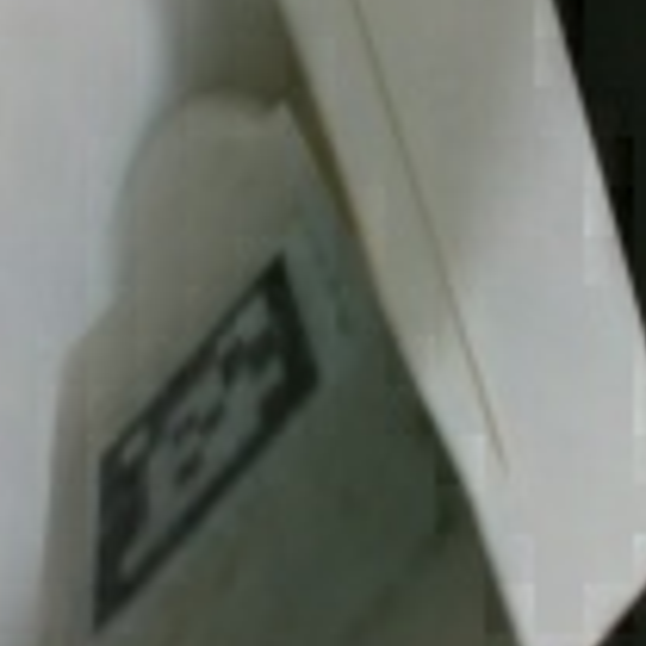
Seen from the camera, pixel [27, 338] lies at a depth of 13.7cm.
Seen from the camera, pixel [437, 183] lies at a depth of 11.7cm.
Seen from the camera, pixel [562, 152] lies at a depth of 11.9cm.
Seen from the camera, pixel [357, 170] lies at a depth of 11.6cm.
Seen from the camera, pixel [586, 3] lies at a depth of 14.6cm.
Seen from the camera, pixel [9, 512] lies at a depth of 14.1cm.
